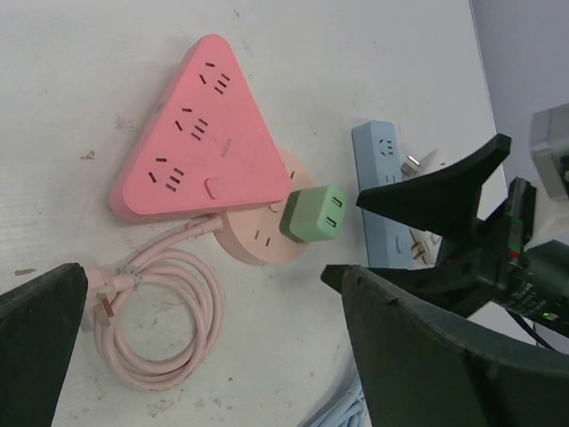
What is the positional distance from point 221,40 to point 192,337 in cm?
22.9

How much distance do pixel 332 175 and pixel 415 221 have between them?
0.11 m

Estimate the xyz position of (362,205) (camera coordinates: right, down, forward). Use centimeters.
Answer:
(6.7, -0.6, 39.8)

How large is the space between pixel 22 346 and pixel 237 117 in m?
0.25

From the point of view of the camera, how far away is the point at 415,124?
23.16 inches

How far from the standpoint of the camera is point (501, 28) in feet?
2.56

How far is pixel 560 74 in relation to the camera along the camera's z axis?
2.401ft

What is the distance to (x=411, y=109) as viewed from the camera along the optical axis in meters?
0.59

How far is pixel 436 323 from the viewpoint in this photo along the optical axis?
0.323 feet

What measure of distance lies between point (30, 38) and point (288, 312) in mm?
306

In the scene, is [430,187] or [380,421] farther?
[430,187]

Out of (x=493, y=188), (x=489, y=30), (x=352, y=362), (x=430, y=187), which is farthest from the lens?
(x=489, y=30)

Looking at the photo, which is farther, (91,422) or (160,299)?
(160,299)

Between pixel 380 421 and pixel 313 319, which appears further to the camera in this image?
pixel 313 319

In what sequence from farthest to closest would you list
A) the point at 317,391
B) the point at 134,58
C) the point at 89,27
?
the point at 317,391, the point at 134,58, the point at 89,27

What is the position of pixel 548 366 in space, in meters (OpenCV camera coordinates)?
(0.040, 0.024, 0.072)

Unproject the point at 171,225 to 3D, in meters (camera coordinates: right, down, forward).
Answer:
(-0.090, 0.009, 0.339)

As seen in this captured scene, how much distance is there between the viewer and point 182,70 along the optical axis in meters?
0.30

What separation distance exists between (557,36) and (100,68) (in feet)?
2.33

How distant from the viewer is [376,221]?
1.582ft

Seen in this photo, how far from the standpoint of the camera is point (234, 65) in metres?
0.33

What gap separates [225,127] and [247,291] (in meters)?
0.15

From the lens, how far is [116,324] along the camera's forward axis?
0.979ft
